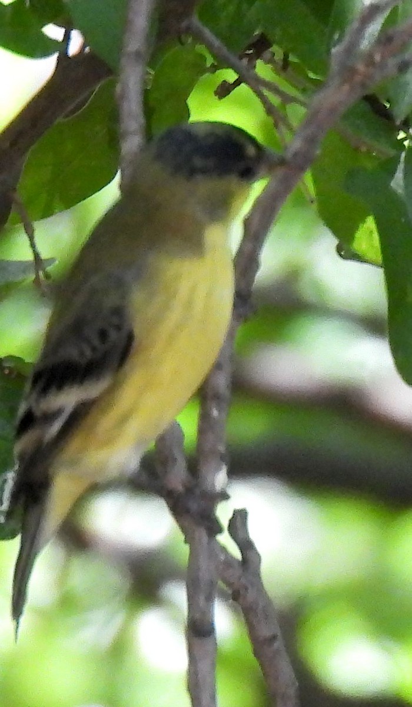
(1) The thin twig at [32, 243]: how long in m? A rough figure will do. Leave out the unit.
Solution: 0.02
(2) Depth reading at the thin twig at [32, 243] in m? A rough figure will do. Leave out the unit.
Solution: 0.28
